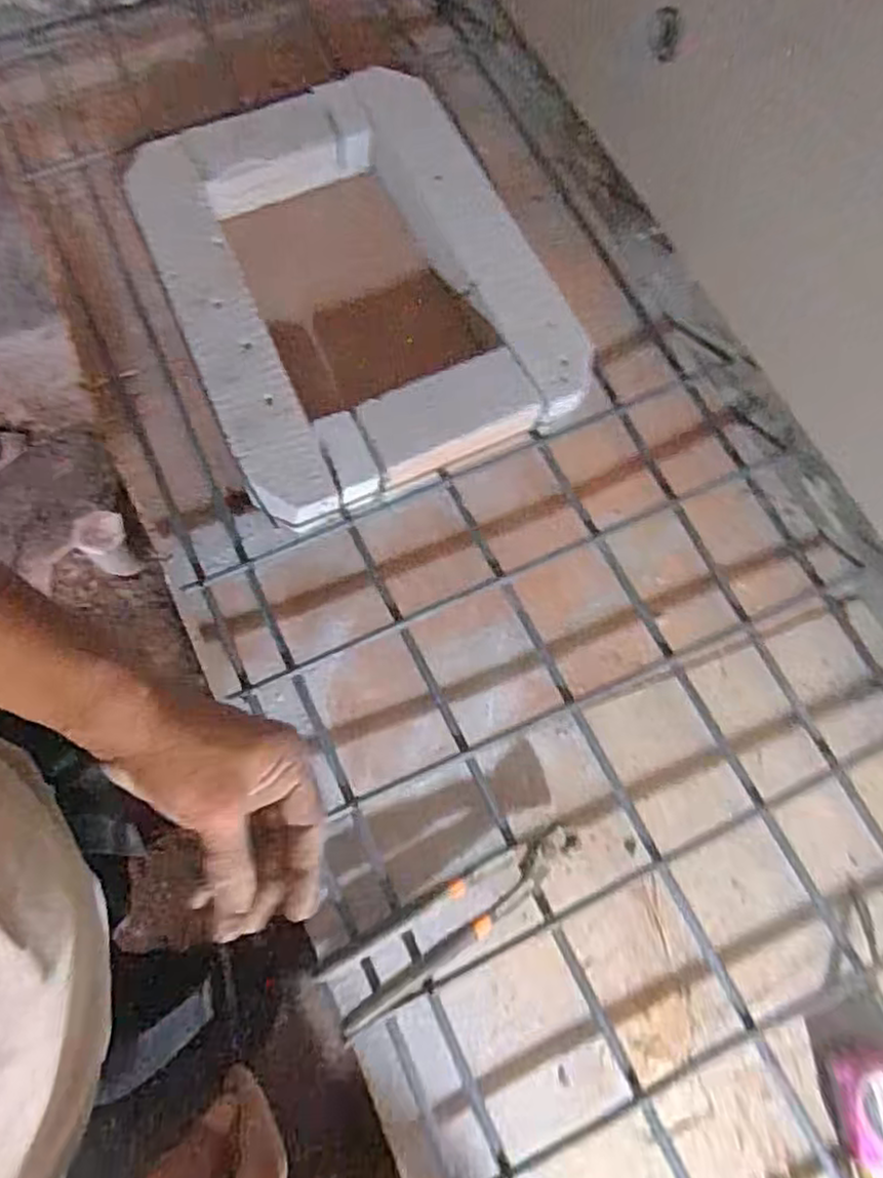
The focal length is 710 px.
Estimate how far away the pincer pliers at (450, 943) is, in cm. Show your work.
Edges: (326, 982), (567, 824)
True size parallel to the image plane ≈ 22.2 cm
Size in the image = √((567 - 326)² + (982 - 824)²) = 288 px
Distance from the camera = focal length × true size / size in the image = 710 × 22.2 / 288 = 54.7 cm
